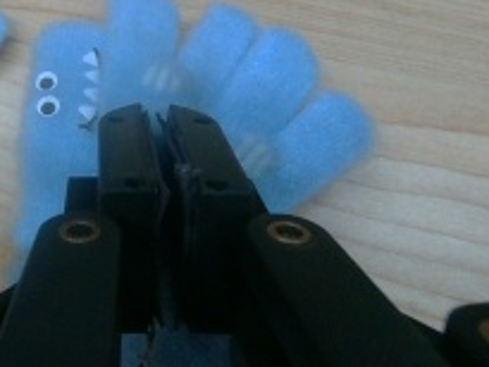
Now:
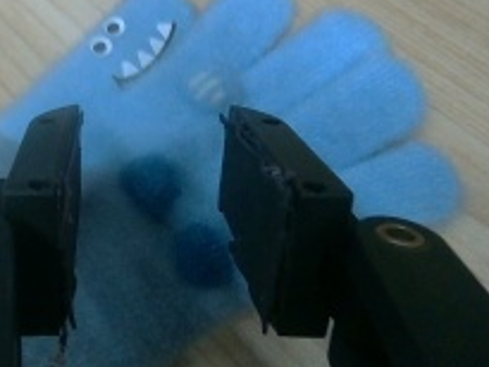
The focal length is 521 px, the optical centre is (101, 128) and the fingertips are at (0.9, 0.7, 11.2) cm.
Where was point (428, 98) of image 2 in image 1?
[322, 53]
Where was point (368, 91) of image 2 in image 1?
[275, 61]
